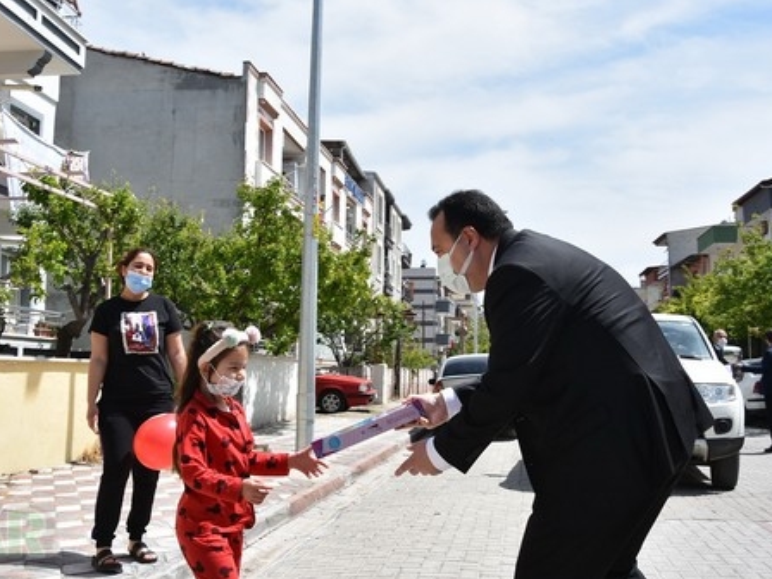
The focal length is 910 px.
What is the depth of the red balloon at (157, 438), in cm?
414.8
